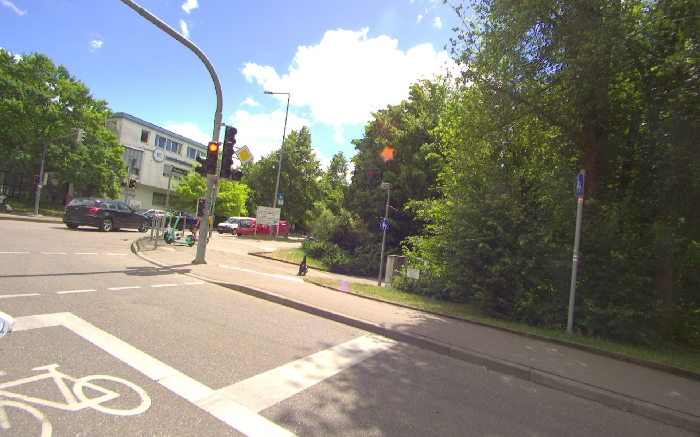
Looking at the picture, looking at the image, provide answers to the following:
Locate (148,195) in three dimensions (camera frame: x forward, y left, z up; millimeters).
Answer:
(42427, 23934, 3709)

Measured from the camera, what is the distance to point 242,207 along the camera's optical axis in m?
45.9

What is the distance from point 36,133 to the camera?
29.4 meters

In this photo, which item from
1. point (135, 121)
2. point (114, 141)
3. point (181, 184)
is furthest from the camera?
point (181, 184)

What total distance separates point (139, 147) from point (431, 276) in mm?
39095

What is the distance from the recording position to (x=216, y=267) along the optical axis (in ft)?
30.2

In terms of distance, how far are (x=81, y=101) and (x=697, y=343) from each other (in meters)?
39.0

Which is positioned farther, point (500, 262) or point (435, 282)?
point (435, 282)

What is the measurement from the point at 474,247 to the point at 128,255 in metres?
9.22

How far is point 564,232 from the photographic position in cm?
749

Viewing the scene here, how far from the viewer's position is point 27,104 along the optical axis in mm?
28611

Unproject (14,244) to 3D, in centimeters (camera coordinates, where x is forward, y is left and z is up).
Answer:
(931, 873, -40)

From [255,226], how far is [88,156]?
16527mm

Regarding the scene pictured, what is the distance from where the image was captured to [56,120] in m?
28.8

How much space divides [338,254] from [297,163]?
10.1m

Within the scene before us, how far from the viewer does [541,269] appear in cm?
771

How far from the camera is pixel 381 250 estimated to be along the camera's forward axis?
2191 cm

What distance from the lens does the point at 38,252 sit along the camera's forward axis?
8.51 metres

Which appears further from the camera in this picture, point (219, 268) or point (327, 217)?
point (327, 217)

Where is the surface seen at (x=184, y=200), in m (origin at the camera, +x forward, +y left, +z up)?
(47.27, 21.91, 3.48)

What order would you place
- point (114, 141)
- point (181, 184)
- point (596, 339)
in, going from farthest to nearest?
1. point (181, 184)
2. point (114, 141)
3. point (596, 339)

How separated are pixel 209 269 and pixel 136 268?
1565 millimetres

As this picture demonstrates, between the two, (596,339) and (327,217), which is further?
(327,217)
